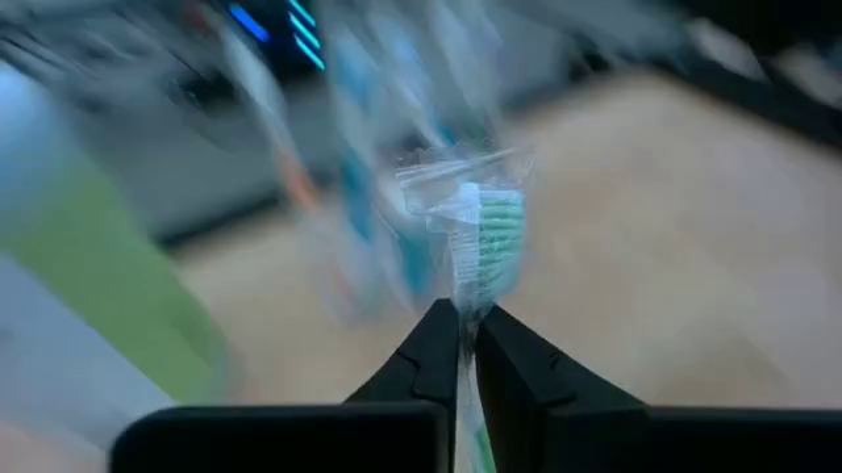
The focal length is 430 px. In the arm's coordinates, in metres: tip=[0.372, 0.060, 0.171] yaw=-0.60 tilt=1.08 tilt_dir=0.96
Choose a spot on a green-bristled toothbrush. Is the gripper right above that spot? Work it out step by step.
Green-bristled toothbrush: at (487, 237)
Spot straight below the gripper: (463, 314)
Offset right in the image ≈ 0.004 m
Offset up in the image ≈ 0.008 m
Image right, in the arm's axes = (cos(yaw), sin(yaw)) = (cos(-0.60), sin(-0.60)) = (0.825, -0.565)
Image up, in the arm's axes = (-sin(yaw), cos(yaw)) = (0.565, 0.825)
Move = offset right × image right + offset up × image up = 0.004 × (0.825, -0.565) + 0.008 × (0.565, 0.825) = (0.008, 0.004) m
New position = tip + move = (0.372, 0.060) + (0.008, 0.004) = (0.380, 0.064) m
Length of the move = √(0.008² + 0.004²) = 0.009 m
Lined up (within 0.02 m)? 0.009 < 0.02, so yes
